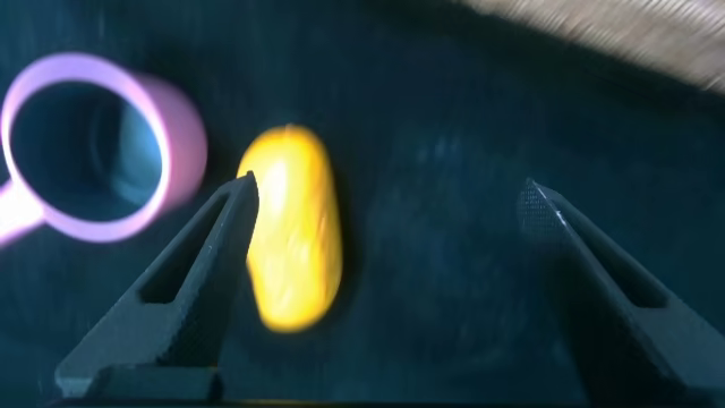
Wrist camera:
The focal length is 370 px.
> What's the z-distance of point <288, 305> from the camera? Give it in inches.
Somewhere near 8.4 in.
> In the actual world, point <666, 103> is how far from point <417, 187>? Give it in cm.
Around 15.5 cm.
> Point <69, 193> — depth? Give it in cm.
Looks like 21.0 cm.
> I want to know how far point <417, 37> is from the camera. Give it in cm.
That's 21.4 cm.
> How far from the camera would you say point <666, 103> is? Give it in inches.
Point <666, 103> sits about 8.5 in away.
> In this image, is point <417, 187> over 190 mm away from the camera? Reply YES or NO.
YES
